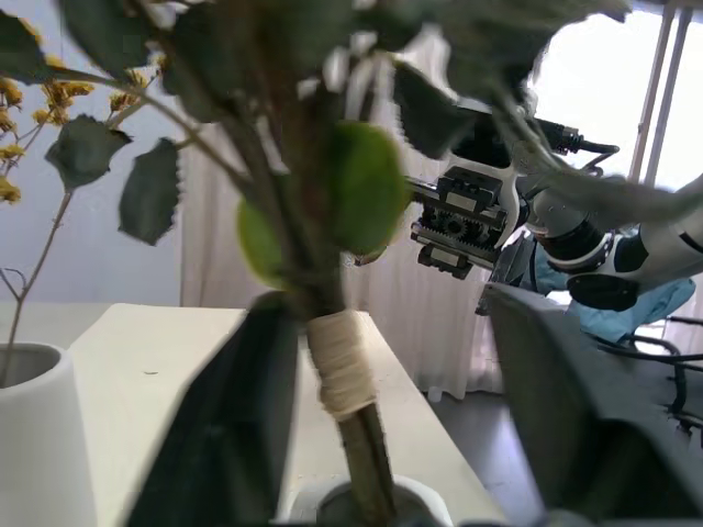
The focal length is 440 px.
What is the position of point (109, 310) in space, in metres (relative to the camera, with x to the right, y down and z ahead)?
(-0.385, 0.073, 0.680)

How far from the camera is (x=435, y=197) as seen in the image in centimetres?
27.8

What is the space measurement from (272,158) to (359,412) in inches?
2.47

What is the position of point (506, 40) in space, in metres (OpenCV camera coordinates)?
(0.032, -0.047, 0.089)

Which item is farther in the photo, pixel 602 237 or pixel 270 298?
pixel 602 237

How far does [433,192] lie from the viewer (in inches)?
11.00

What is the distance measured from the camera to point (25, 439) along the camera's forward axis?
16.9cm

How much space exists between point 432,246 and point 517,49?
0.207 m

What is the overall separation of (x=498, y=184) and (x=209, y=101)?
21.9 cm

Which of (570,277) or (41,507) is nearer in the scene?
(41,507)

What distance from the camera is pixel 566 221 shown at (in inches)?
14.84

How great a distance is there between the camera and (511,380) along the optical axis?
0.091 metres

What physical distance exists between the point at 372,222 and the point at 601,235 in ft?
1.213

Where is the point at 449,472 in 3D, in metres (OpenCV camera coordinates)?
(0.081, 0.172, 0.351)

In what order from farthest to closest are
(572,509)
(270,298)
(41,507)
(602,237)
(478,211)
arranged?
1. (602,237)
2. (478,211)
3. (41,507)
4. (270,298)
5. (572,509)

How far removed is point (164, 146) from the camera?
0.374 feet

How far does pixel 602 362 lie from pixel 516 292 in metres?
0.030

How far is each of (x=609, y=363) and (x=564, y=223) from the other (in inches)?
13.54

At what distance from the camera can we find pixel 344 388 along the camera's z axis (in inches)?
3.91

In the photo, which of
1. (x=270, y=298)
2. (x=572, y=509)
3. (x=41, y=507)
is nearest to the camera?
(x=572, y=509)

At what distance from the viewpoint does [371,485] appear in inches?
4.05

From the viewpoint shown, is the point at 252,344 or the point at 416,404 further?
the point at 416,404

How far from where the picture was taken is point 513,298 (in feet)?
0.313
